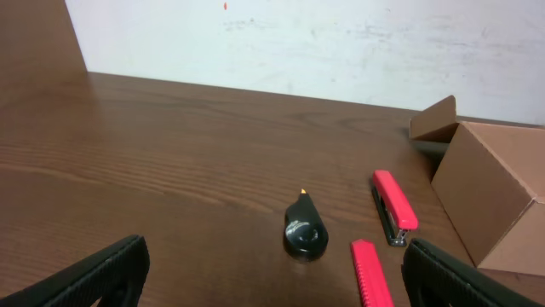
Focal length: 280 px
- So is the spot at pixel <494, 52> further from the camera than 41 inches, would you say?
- no
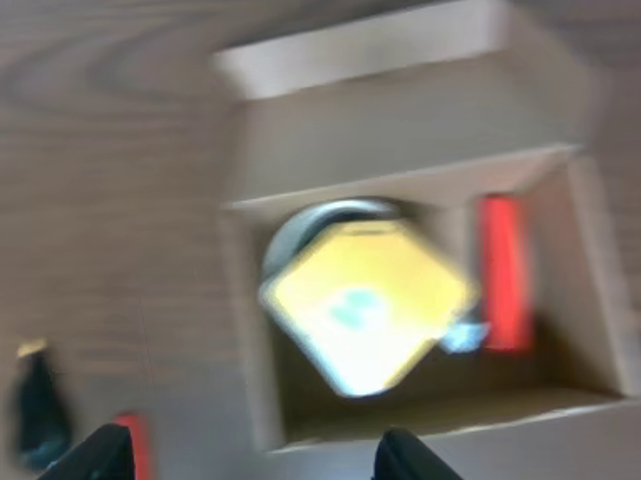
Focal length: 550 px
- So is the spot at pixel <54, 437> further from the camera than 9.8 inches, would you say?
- yes
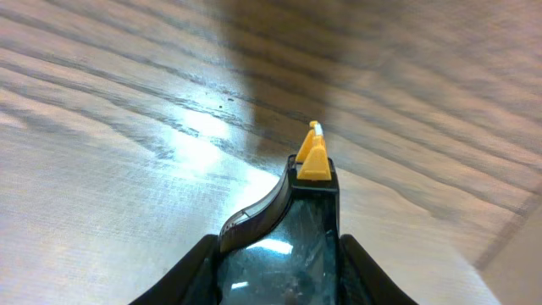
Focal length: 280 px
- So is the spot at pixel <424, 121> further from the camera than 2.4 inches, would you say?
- yes
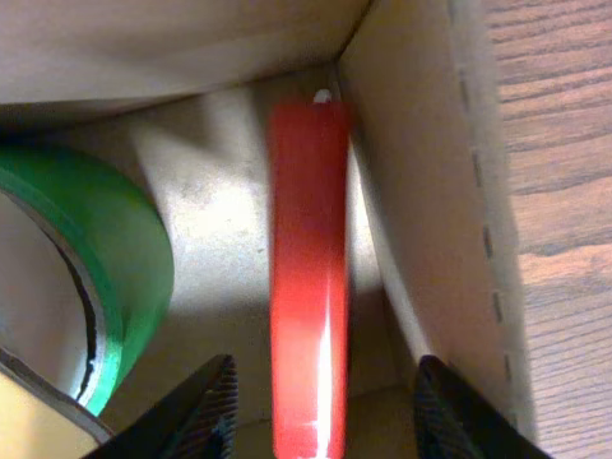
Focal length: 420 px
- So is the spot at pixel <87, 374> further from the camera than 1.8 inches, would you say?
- yes
